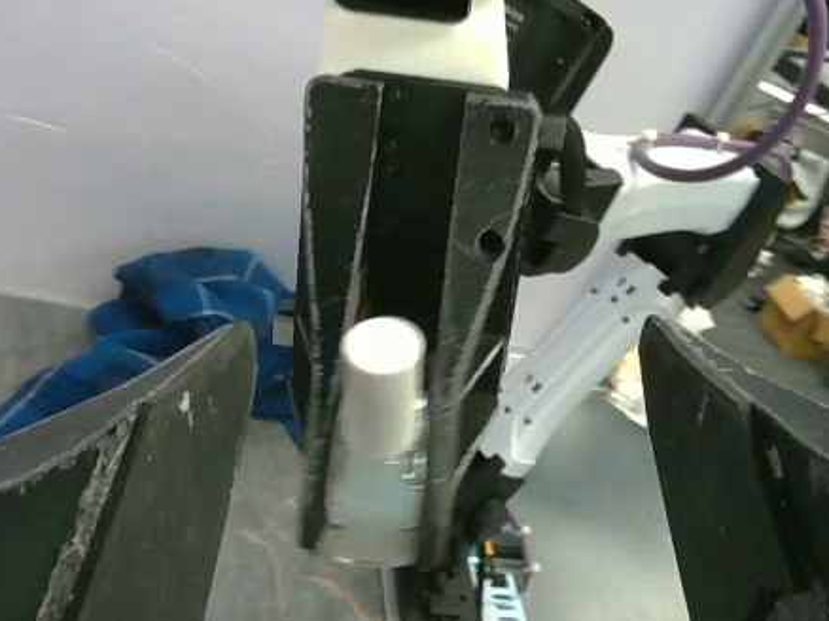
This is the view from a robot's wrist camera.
Q1. Lateral offset direction of the white cap @ (383, 347) relative to the TCP: left or right? Format: JSON
A1. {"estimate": "left"}

Q2. depth of the white cap @ (383, 347)
I need it in cm. Format: JSON
A2. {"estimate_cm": 15.4}

